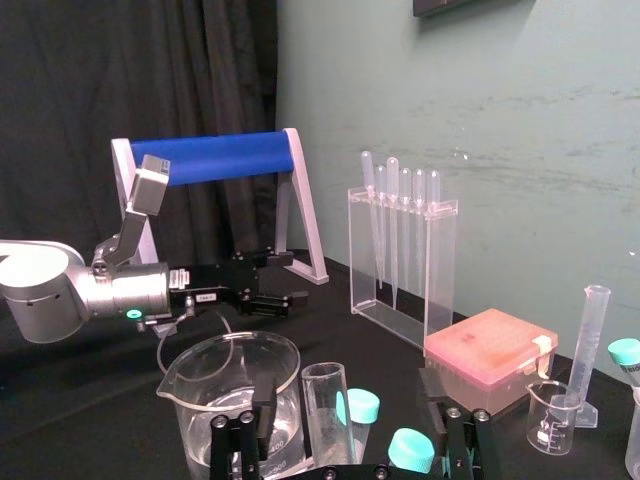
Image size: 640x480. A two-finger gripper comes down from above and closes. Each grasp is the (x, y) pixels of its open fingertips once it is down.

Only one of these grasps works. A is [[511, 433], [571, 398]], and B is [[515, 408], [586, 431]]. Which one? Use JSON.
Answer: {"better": "B", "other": "blocked"}

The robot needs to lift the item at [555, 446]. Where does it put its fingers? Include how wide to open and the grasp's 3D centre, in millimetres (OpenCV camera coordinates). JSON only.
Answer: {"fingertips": [[513, 406], [591, 437]], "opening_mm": 61, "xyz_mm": [199, 154, 344]}

